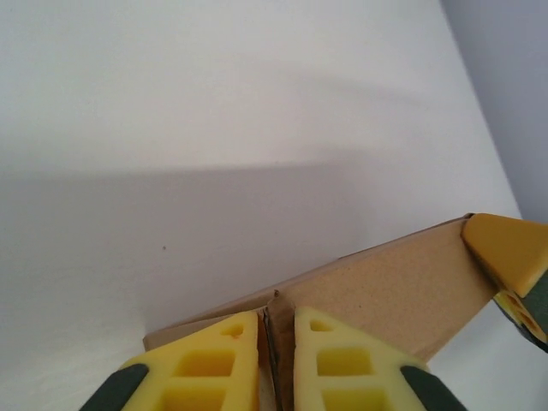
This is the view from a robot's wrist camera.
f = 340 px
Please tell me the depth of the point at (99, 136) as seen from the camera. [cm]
about 16.6 centimeters
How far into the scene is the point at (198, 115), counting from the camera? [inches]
about 8.0 inches
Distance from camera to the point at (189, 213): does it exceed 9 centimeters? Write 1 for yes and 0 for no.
1
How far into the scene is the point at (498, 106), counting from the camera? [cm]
about 60.1 centimeters
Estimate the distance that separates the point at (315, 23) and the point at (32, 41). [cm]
about 23.6 centimeters
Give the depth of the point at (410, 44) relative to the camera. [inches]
about 17.1 inches
